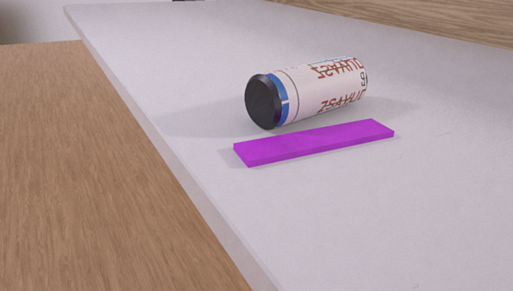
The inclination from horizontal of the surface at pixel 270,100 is 90 deg.
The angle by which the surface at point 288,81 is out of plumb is 54 deg.
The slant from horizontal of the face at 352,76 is 59 deg.
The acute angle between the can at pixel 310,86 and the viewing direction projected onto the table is 50 deg.
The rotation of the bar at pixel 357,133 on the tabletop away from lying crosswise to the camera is 25 deg.
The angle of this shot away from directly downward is 62 deg.
